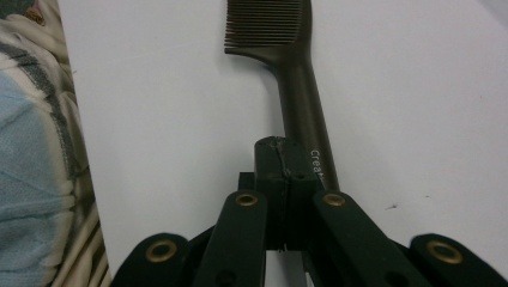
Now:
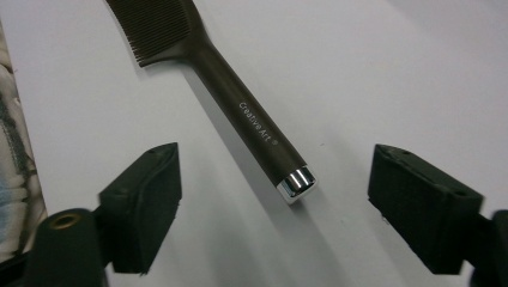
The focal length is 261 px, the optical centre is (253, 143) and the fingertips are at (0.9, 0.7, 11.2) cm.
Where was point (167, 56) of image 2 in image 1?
[257, 55]
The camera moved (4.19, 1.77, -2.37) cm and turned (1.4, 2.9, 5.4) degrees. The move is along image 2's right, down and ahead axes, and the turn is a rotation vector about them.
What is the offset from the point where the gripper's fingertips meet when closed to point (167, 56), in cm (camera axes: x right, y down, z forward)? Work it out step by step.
In image 1: (257, 55)
Lens distortion: small
Without the rotation = (257, 55) rotated by (-1.4, -2.9, -5.4) degrees = (236, 63)
Parallax in x = 236 - 167 = 69 px
Pixels from centre = 236 - 253 = -17 px
Depth = (focal length * move right - pixels from centre * move ahead) / parallax = (261 * 4.19 - (-17) * (-2.37)) / 69 = (1093.59 - 40.29) / 69 = 1053.3 / 69 = 15.3 cm
Right of the camera = (x - centre x) * depth / focal length = (167 - 253) * 15.3 / 261 = -5.0 cm
Down from the camera = (y - centre y) * depth / focal length = (56 - 143) * 15.3 / 261 = -5.1 cm
From the fingertips = (right, down, depth) - fingertips = (-5.0, -5.1, 15.3) - (0.9, 0.7, 11.2) = (-5.9, -5.8, 4.1) cm
If I closed now, would that point be between the fingertips? no
